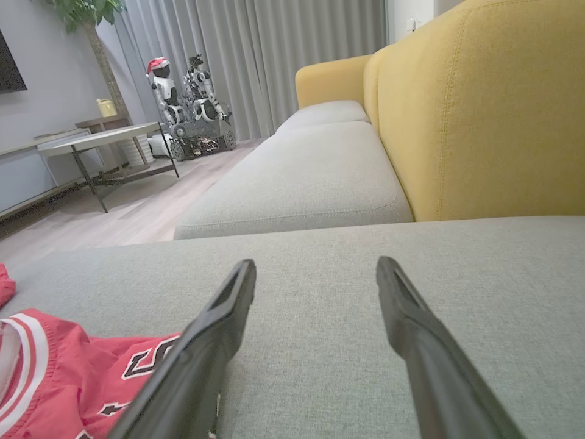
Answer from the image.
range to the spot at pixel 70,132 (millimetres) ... 2642
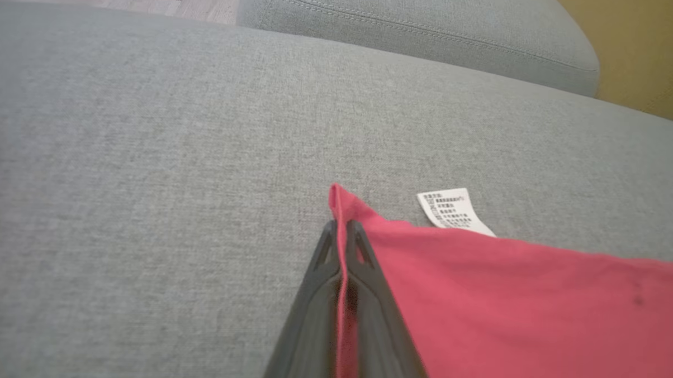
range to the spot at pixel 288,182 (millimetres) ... 117
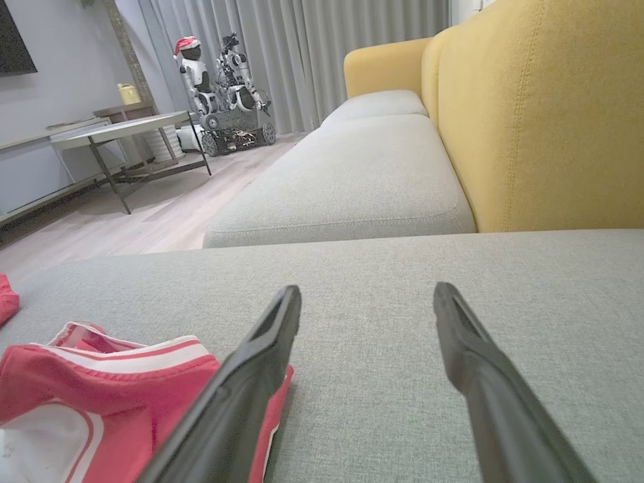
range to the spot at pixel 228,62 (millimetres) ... 3327
